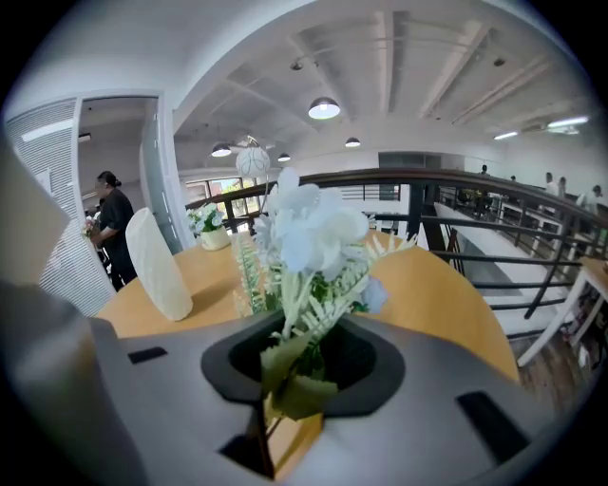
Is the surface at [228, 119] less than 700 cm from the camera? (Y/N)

Y.

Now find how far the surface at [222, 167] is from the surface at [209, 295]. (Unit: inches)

215.6 in or so.

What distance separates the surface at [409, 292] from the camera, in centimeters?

That's 20.1 cm.

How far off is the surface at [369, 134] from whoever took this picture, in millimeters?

It's roughly 4127 mm from the lens.

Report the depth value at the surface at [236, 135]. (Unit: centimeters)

I'd say 387.4 cm.

